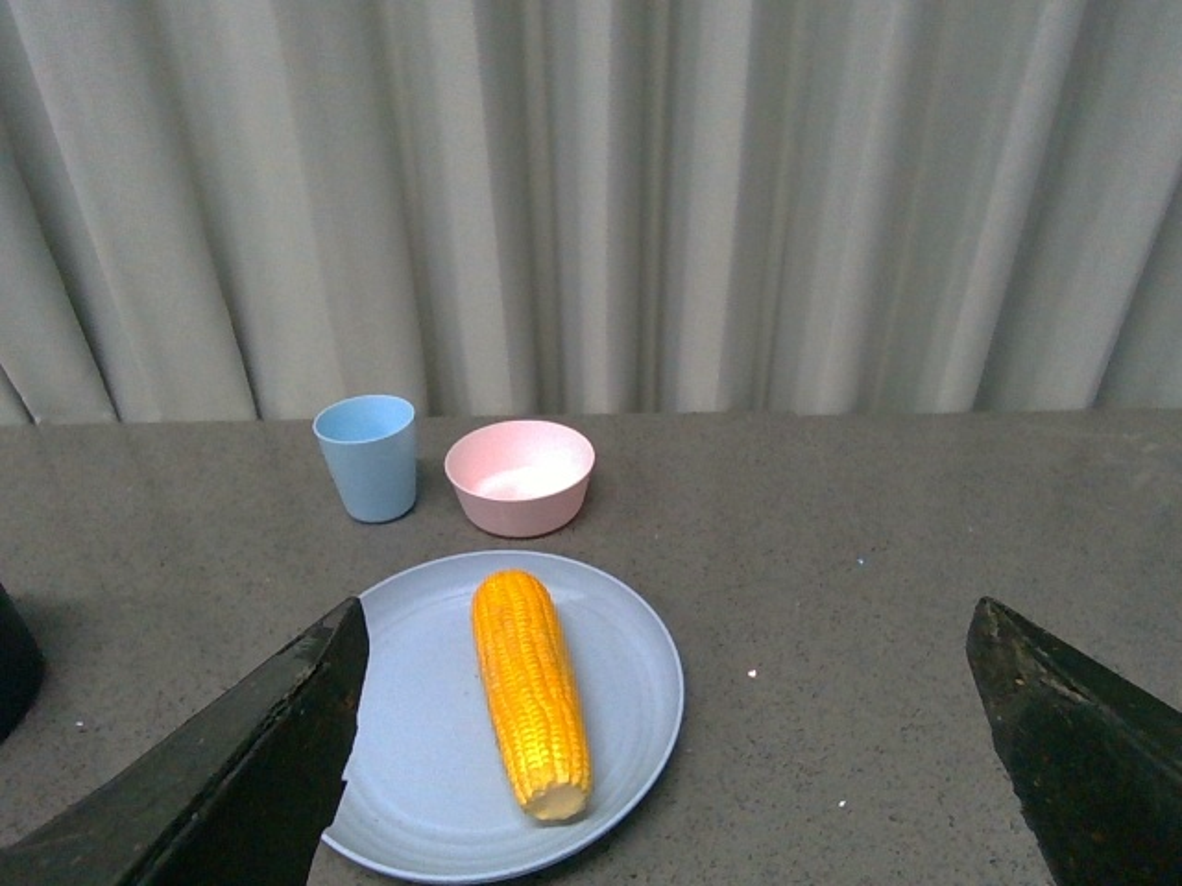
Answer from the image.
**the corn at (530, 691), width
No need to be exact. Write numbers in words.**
five centimetres

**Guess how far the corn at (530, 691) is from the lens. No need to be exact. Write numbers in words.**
thirty-eight centimetres

